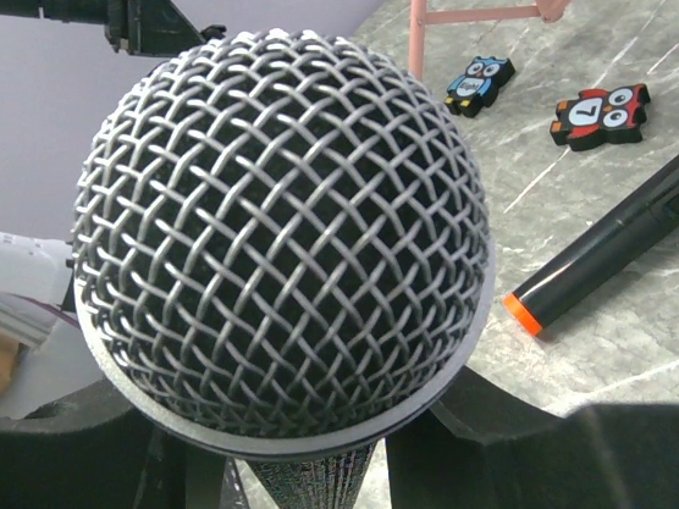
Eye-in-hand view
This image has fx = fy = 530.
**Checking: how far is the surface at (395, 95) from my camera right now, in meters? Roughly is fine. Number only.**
0.07

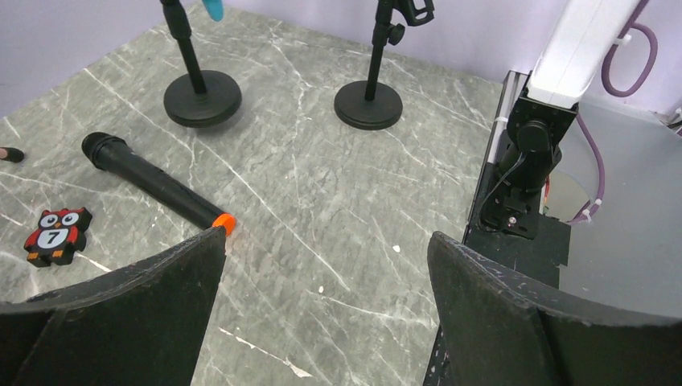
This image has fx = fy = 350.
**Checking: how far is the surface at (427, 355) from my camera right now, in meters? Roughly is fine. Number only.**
0.36

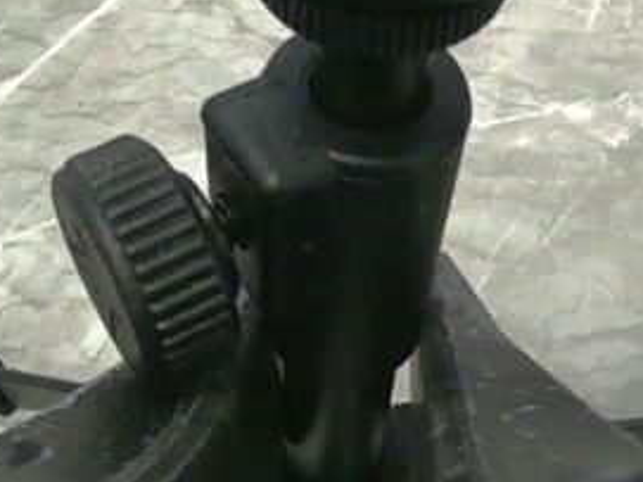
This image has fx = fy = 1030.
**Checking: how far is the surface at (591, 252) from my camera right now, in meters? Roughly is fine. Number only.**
0.28

